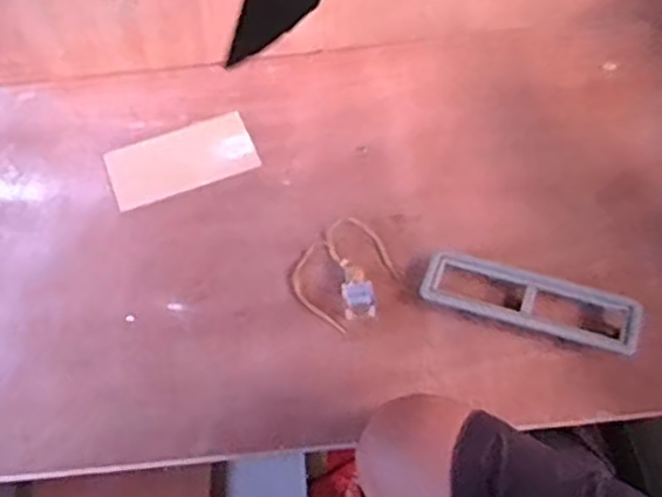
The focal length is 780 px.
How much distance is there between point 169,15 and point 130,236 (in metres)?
0.29

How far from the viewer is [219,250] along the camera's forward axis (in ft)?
2.84

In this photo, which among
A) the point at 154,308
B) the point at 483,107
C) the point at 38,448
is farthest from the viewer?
the point at 483,107

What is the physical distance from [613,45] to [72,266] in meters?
0.70

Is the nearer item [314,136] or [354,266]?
[354,266]

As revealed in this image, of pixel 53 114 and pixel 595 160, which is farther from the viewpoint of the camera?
pixel 53 114

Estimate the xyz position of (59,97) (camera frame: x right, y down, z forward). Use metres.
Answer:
(-0.359, -0.199, 1.010)

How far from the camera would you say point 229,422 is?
0.75m

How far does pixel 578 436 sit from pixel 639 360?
3.68 inches

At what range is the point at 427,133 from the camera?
945 millimetres

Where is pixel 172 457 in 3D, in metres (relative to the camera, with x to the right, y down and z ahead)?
(-0.149, 0.198, 0.727)

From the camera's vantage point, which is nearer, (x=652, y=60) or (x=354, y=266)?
(x=354, y=266)

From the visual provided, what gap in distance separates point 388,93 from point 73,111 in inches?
16.20

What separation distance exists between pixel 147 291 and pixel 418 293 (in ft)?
0.96

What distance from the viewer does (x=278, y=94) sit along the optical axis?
1.01m

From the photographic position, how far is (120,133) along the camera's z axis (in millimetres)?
996

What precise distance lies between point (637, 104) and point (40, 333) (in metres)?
0.73

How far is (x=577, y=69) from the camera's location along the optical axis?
966 mm

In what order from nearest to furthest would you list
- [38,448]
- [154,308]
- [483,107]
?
[38,448], [154,308], [483,107]

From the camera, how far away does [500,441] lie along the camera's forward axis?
0.62 meters

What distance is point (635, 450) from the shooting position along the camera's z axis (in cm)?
72.6

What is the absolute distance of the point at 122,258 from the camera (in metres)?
0.87

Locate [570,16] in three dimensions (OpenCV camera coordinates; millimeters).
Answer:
(297, -288, 980)
